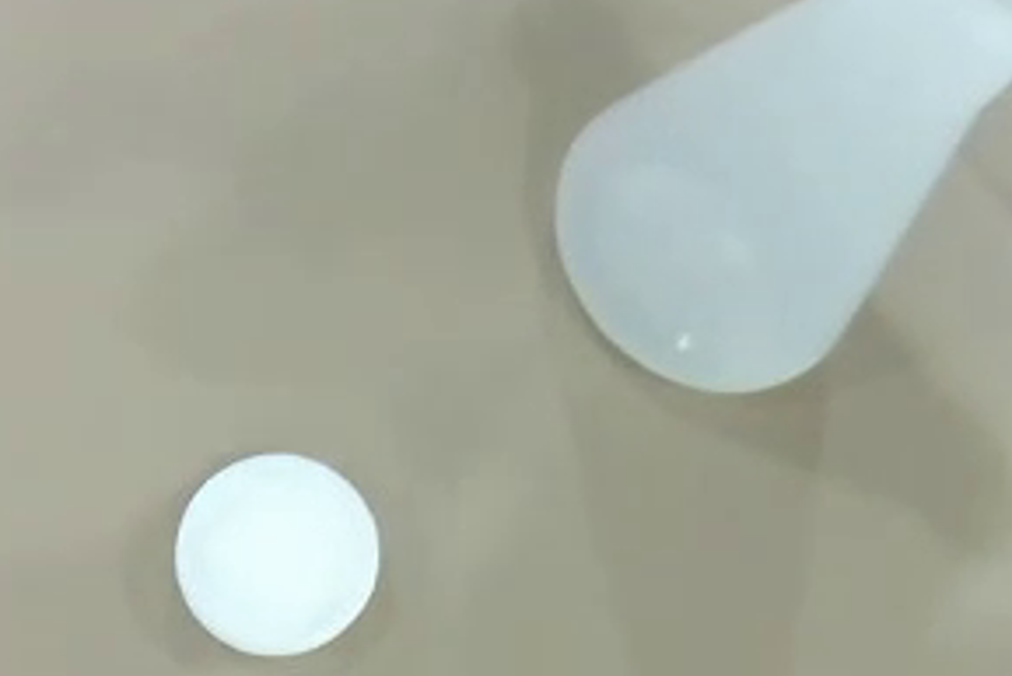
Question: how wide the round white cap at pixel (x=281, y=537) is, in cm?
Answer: The real width of the round white cap at pixel (x=281, y=537) is roughly 5.5cm.

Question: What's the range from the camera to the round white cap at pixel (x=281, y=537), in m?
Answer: The z-distance from the camera to the round white cap at pixel (x=281, y=537) is 0.334m.

